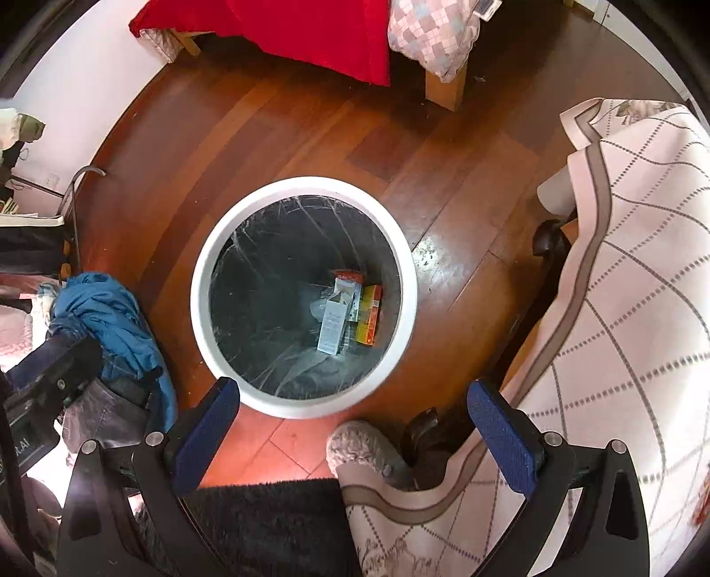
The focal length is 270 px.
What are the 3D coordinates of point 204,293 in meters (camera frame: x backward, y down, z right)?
(-0.282, -0.009, -0.170)

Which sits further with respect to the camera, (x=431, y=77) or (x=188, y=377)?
(x=188, y=377)

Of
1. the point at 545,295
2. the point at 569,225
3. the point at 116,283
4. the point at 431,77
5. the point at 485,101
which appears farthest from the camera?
the point at 116,283

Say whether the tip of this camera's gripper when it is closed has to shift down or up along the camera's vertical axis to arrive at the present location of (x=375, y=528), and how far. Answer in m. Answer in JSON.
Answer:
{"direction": "down", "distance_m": 0.154}

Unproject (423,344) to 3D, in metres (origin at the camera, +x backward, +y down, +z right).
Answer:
(-0.486, 0.077, 0.130)

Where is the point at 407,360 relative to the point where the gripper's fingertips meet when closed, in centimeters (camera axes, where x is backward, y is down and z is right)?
(-35.9, 7.1, 9.9)

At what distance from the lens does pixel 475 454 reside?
0.662 feet

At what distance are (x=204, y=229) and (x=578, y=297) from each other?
73.8 cm

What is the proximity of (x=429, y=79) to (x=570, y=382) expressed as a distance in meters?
0.635

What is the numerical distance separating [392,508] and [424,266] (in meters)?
0.404

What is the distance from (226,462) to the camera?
0.539 meters

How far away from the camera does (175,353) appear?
1.939 ft

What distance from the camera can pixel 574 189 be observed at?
0.714 feet

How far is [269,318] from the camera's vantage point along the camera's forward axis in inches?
15.80

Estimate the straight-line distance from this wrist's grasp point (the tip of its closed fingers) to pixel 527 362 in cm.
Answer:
18.8

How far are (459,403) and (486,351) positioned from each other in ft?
0.357

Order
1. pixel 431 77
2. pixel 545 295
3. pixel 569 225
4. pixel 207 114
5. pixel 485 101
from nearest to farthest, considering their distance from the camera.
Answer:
1. pixel 569 225
2. pixel 545 295
3. pixel 431 77
4. pixel 485 101
5. pixel 207 114

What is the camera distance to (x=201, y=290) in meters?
0.279

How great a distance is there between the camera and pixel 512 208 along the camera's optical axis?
47.2cm

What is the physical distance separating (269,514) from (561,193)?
0.616m

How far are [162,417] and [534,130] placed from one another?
3.630 ft

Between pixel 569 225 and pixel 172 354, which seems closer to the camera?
pixel 569 225

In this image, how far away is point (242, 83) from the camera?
0.657 m

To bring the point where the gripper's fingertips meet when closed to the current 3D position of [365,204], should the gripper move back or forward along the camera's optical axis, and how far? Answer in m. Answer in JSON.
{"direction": "forward", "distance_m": 0.118}

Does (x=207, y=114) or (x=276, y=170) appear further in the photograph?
(x=207, y=114)

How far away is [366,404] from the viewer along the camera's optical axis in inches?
19.49

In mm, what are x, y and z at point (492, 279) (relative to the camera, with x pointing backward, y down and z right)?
(-471, -42, 265)
